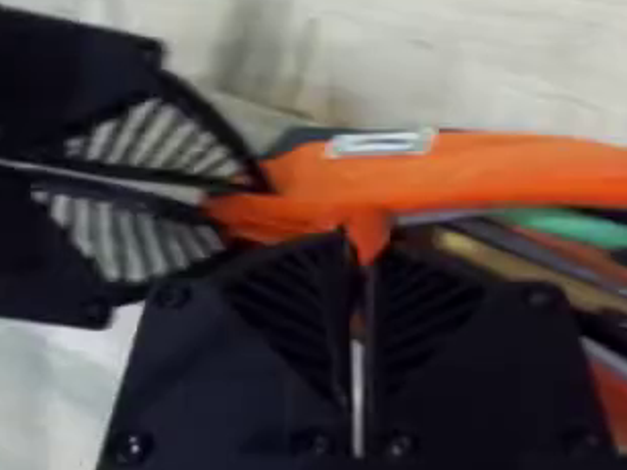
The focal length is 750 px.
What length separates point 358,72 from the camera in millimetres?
329

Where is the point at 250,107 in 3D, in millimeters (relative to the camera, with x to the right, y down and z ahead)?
(-29, -59, 343)

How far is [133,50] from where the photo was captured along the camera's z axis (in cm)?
21.9

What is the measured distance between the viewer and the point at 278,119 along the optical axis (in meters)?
0.338

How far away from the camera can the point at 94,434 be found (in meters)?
0.353

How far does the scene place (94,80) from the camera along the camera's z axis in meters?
0.216

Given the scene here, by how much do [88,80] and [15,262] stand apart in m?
0.055

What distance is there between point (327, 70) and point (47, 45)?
0.482 feet

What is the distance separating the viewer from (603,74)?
29.7 cm

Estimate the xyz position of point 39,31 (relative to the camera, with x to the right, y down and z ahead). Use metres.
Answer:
(-0.077, -0.058, 0.212)

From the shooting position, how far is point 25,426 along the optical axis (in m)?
0.364

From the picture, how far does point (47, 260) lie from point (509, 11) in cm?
21.1

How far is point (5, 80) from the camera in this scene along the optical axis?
0.210m

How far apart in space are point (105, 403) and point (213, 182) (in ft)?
0.512

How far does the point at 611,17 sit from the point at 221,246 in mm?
185

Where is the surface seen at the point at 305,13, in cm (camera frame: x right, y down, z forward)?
(-0.4, -10.2, 33.9)

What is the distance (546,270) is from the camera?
0.252 meters
